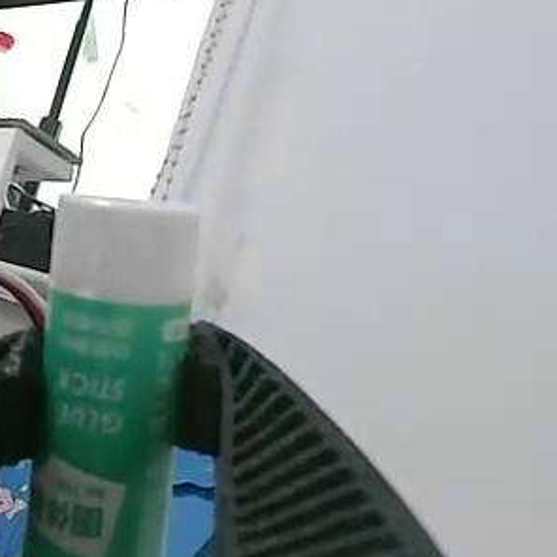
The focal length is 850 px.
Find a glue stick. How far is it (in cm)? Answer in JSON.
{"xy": [104, 445], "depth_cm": 12.0}
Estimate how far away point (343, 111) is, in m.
0.611
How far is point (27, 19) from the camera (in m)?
1.334
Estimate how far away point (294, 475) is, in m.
0.095
